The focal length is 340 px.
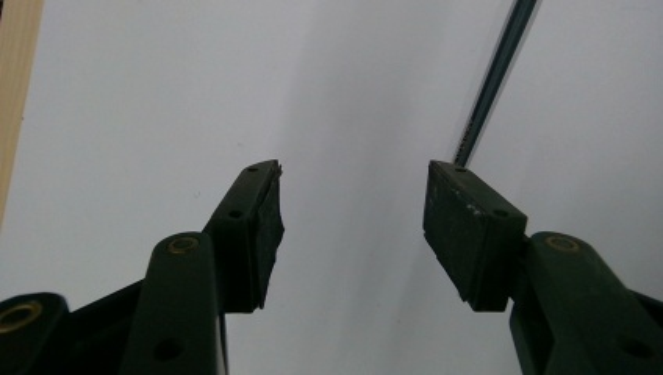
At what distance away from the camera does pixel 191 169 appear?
0.235 meters

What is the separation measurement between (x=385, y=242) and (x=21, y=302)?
0.506ft

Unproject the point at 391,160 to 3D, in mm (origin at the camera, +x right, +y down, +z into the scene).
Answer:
(33, -15, 186)

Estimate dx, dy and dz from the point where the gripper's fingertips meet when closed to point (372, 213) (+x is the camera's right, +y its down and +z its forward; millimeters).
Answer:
(13, 12, 79)

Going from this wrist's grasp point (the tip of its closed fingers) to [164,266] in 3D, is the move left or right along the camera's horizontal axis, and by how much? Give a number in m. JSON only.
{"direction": "left", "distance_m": 0.044}

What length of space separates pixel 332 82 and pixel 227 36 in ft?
0.266

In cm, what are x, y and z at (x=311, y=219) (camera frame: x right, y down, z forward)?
(-1.2, 1.9, 20.4)

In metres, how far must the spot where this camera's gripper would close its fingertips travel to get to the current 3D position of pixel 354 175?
0.082

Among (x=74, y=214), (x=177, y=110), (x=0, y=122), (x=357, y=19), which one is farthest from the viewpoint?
(x=0, y=122)

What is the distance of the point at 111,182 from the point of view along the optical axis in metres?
0.263

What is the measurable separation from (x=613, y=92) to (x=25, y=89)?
457 mm

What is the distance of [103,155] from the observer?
0.265 m

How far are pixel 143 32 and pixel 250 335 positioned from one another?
22.8 cm

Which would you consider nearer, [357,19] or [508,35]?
[508,35]

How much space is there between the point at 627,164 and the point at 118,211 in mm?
319

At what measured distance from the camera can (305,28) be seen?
20.0 centimetres

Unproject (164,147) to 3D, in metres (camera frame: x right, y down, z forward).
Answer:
(-0.119, -0.029, 0.242)

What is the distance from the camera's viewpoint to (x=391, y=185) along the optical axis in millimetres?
186

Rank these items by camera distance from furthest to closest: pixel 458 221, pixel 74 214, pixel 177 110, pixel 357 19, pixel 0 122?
pixel 0 122 > pixel 74 214 > pixel 177 110 > pixel 357 19 > pixel 458 221

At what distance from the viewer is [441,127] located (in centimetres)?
17.6

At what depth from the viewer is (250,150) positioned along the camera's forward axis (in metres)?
0.217

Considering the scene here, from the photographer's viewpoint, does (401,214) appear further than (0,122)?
No

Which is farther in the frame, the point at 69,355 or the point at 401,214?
the point at 401,214

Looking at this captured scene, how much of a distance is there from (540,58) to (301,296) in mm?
180

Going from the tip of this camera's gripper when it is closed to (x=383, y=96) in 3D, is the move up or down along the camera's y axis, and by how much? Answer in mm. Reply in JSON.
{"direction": "up", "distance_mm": 52}

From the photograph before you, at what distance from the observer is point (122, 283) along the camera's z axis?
0.262m

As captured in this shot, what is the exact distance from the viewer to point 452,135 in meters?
0.174
